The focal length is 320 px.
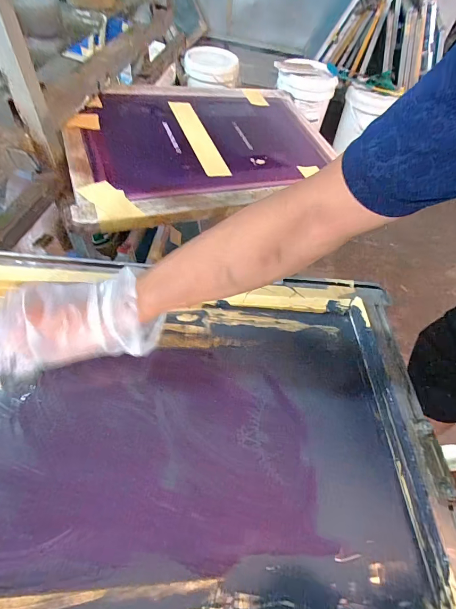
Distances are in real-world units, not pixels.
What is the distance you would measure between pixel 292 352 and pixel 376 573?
0.231 metres

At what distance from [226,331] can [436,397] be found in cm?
42.2

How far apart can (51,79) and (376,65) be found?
2269 mm

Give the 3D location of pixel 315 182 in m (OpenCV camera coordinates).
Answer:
(0.073, -0.102, 0.263)

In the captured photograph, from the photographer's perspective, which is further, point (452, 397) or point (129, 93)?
point (129, 93)

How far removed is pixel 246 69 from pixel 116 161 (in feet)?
5.296

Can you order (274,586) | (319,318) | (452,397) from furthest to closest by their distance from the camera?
(452,397) > (319,318) > (274,586)

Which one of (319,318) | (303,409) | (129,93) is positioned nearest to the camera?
(303,409)

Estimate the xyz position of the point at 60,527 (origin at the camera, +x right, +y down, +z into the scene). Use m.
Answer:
(-0.148, 0.196, 0.295)

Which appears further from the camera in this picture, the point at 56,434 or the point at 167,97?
the point at 167,97

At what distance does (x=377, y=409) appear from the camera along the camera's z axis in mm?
390

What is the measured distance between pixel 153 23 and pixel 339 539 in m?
1.079

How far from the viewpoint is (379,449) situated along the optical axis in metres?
0.369

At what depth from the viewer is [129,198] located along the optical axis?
500mm

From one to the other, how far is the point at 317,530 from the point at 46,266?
0.422 m

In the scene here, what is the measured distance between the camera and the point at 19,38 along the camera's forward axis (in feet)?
1.286

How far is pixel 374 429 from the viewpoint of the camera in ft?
1.239

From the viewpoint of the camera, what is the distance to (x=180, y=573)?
0.289 m

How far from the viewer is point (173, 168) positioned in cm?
56.8

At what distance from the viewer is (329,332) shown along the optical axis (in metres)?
0.453

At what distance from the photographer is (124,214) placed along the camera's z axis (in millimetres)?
480

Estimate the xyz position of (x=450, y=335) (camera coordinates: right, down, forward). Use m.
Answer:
(0.368, 0.051, 0.527)

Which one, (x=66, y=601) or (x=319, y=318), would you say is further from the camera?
(x=319, y=318)
